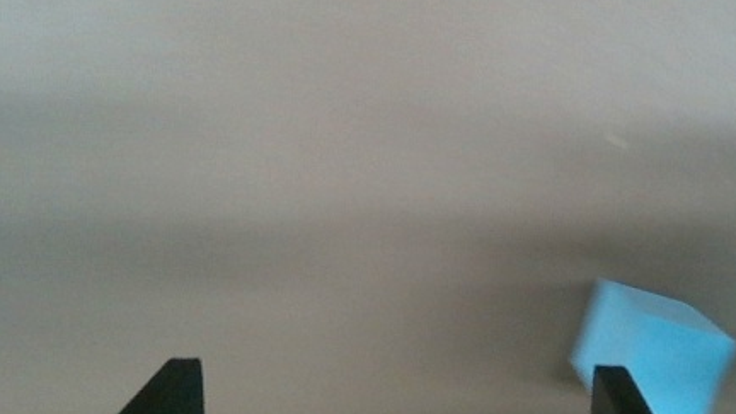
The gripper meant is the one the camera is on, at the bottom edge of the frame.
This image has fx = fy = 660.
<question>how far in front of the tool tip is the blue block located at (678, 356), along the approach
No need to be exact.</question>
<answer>7 inches</answer>
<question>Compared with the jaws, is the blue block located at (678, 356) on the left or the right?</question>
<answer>Right</answer>
